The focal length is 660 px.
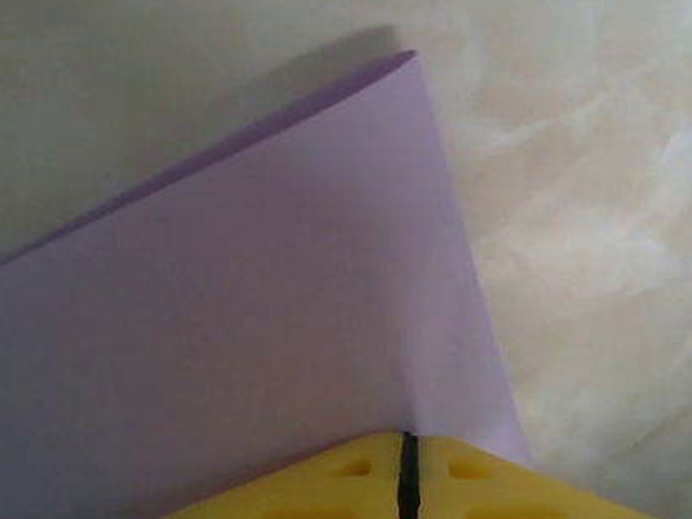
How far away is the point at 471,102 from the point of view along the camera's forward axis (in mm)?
76

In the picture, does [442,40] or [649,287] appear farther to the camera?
[649,287]

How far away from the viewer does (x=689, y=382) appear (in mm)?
132

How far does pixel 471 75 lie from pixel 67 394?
5.5 centimetres

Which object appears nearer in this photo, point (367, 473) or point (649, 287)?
point (367, 473)

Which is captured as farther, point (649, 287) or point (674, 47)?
point (649, 287)

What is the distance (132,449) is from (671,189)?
0.087 m

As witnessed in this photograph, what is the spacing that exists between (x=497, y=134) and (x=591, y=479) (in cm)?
8.1

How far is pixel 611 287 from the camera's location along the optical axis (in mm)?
104

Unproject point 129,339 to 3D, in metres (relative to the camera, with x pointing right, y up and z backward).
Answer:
(-0.022, -0.008, -0.068)

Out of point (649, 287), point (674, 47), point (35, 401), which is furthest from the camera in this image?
point (649, 287)

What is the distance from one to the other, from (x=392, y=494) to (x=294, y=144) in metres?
0.040

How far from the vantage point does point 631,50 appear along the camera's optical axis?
0.085 metres

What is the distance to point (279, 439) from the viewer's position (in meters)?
0.083

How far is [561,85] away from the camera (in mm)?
81

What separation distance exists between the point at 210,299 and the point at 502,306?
43 millimetres

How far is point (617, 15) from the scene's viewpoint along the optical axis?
0.266 ft

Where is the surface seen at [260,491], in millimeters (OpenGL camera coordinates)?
(-9, -26, -76)

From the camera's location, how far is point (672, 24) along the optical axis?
86 mm

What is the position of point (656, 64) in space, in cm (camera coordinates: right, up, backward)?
(4.4, 2.8, -8.8)

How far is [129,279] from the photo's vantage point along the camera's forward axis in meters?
0.066

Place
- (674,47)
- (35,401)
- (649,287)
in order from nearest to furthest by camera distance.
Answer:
(35,401)
(674,47)
(649,287)
